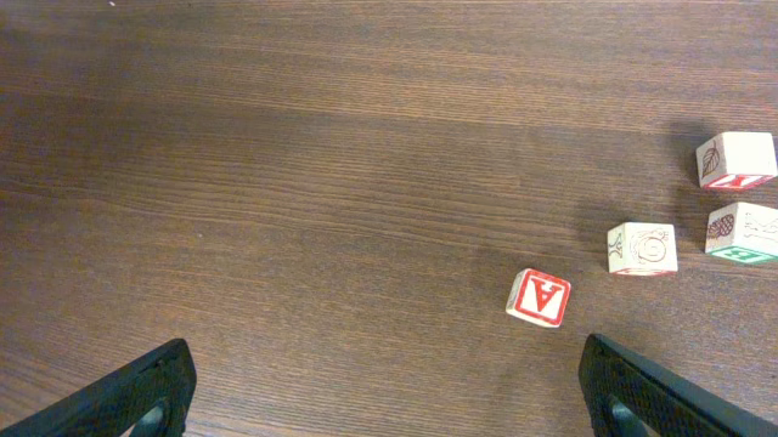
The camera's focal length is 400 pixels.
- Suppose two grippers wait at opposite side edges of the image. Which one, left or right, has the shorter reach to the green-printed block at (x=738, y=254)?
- Right
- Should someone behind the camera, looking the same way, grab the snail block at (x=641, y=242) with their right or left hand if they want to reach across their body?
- Left
